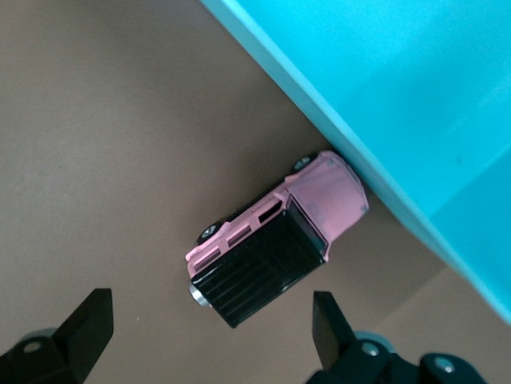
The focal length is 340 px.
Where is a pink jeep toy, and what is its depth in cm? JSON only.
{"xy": [255, 253], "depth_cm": 19.2}
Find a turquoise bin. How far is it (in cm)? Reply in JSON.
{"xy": [393, 52], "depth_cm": 22.4}
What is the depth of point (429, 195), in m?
0.243
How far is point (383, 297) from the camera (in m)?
0.258
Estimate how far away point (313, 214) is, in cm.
20.5
